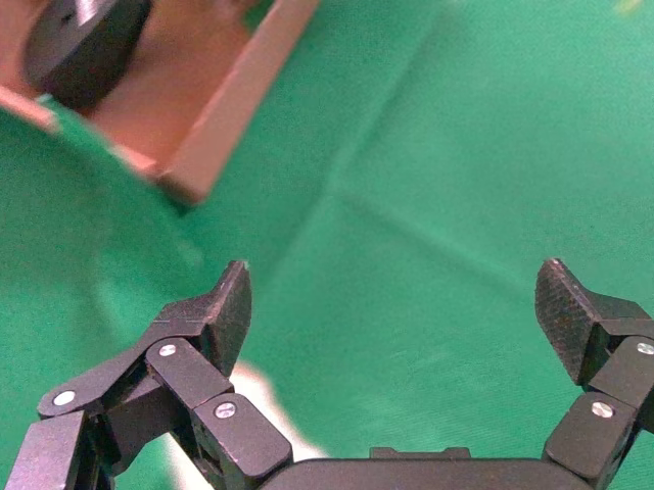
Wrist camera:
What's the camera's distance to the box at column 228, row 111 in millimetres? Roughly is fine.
It's roughly 255 mm from the lens.

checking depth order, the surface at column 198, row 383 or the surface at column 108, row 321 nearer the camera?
Closer: the surface at column 198, row 383

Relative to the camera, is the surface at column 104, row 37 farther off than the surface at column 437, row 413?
Yes.

